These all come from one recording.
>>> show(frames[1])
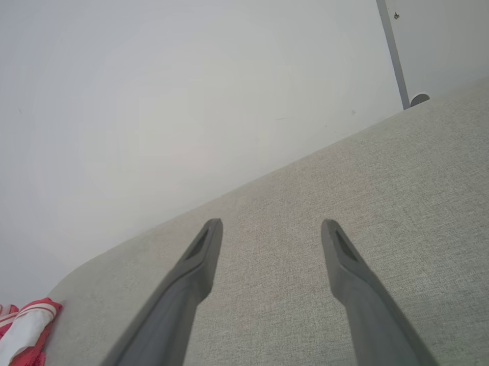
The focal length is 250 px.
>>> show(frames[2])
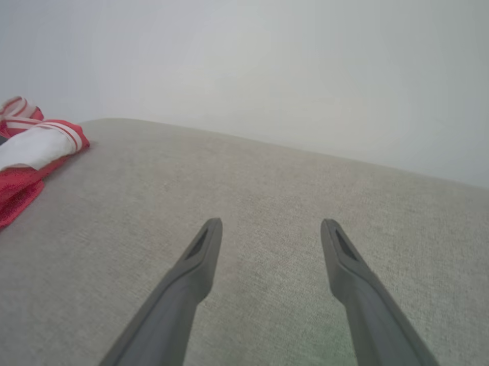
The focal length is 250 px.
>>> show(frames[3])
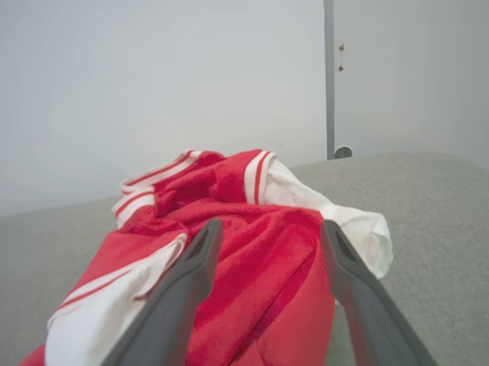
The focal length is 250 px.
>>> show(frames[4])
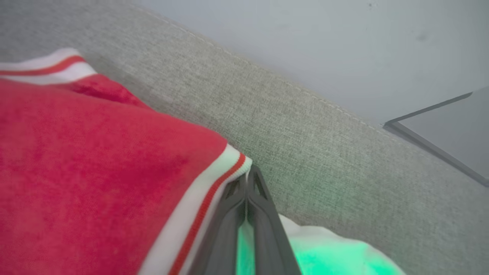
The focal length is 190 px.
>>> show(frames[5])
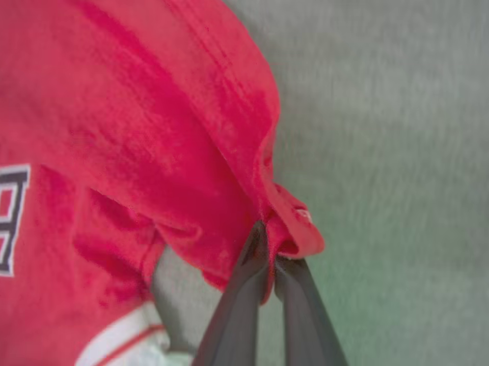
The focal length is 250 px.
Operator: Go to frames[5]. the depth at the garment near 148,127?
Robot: ~123 mm.
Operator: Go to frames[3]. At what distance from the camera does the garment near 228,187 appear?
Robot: ~213 mm.
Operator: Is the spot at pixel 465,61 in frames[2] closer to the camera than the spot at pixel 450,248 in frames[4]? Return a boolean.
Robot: False
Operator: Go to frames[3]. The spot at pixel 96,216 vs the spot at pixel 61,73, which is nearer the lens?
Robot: The spot at pixel 96,216.
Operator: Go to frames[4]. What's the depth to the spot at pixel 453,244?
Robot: ~123 mm.
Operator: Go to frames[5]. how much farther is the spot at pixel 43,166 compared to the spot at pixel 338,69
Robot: ~25 mm.
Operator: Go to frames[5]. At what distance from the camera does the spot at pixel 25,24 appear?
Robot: ~132 mm.
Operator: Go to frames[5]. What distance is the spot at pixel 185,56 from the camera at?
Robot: ~117 mm.
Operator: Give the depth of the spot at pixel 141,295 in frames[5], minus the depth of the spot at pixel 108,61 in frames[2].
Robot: -599 mm.
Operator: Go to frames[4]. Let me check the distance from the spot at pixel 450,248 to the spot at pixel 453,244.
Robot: ~5 mm.
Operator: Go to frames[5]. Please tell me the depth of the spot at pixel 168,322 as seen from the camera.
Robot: ~139 mm.
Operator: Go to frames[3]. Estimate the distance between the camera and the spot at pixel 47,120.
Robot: ~523 mm.
